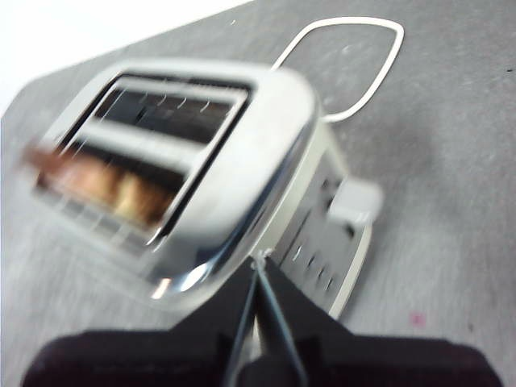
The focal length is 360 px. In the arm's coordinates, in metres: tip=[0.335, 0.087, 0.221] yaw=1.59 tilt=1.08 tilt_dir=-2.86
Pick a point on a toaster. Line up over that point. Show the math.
Toaster: pixel (234, 145)
Where the gripper would land: (378, 374)
Error right in the image ≈ -0.028 m
Error up in the image ≈ 0.088 m
Image right, in the arm's axes = (cos(yaw), sin(yaw)) = (cos(1.59), sin(1.59)) = (-0.019, 1.000)
Image up, in the arm's axes = (-sin(yaw), cos(yaw)) = (-1.000, -0.019)
Move = error right × image right + error up × image up = -0.028 × (-0.019, 1.000) + 0.088 × (-1.000, -0.019) = (-0.087, -0.030) m
Goal = tip + move = (0.335, 0.087) + (-0.087, -0.030) = (0.248, 0.057) m
Distance to move = √((-0.087)² + (-0.030)²) = 0.092 m
Lined up before moving (within 0.02 m)? 0.092 ≥ 0.02, so no
